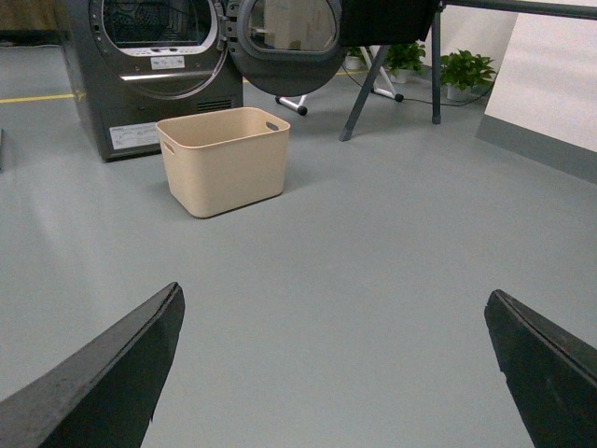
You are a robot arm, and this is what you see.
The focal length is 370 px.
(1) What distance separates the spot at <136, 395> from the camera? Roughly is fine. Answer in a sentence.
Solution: The distance from the camera to the spot at <136, 395> is 8 cm.
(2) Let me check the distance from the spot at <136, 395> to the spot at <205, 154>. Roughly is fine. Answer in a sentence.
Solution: The 3D distance between the spot at <136, 395> and the spot at <205, 154> comes to 101 cm.
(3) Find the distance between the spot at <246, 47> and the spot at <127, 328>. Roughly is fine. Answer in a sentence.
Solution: The estimated distance from the spot at <127, 328> to the spot at <246, 47> is 146 cm.
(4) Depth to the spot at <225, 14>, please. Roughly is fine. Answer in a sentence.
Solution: The camera is separated from the spot at <225, 14> by 136 cm.
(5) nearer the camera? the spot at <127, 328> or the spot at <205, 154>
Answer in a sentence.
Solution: From the camera's viewpoint, the closer of the spot at <127, 328> and the spot at <205, 154> is the spot at <127, 328>.
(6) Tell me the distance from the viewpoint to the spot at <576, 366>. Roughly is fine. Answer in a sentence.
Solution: The depth of the spot at <576, 366> is 7 cm.
